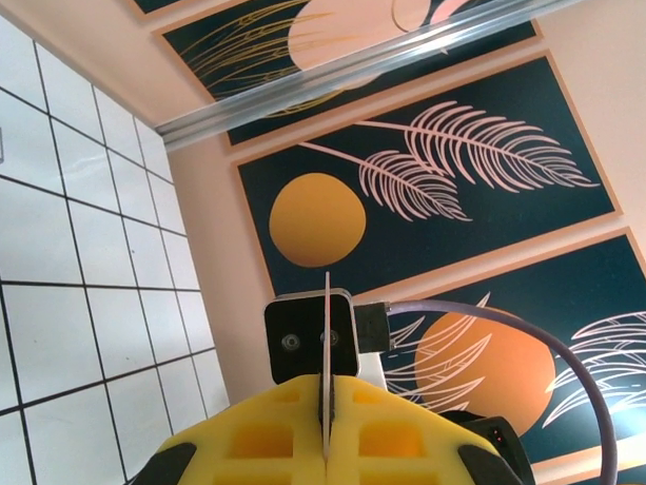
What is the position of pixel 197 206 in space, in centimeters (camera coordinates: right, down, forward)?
(-24.3, -7.0, 80.7)

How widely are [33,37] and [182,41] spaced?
0.626 feet

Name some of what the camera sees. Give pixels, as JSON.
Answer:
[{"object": "card", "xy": [327, 317]}]

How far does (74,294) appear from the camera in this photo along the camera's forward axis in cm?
41.0

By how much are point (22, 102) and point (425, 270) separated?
24.29 inches

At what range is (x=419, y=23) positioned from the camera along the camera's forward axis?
0.753 m

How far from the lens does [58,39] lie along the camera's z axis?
21.05 inches

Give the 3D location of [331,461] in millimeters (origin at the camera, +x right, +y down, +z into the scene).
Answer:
(1, 32, 60)

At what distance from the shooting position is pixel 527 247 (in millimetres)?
724

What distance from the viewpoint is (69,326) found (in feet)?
1.280

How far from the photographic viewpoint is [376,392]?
0.267 feet

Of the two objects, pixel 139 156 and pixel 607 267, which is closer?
pixel 139 156

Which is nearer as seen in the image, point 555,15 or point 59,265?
point 59,265

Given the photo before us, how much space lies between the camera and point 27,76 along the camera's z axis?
449 millimetres

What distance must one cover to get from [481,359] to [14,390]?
2.117 ft

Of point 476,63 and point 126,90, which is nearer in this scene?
point 126,90

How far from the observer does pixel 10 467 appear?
0.291 m

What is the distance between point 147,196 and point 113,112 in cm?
13.2
